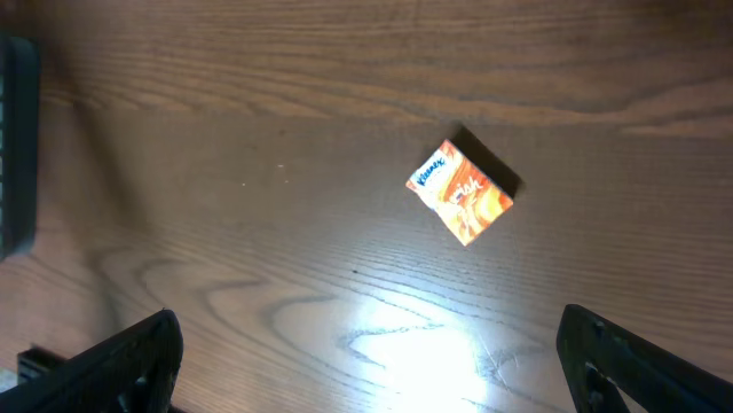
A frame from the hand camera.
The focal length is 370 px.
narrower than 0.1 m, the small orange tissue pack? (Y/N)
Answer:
Y
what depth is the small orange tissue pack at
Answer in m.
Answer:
0.293 m
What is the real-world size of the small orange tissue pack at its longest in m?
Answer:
0.070 m
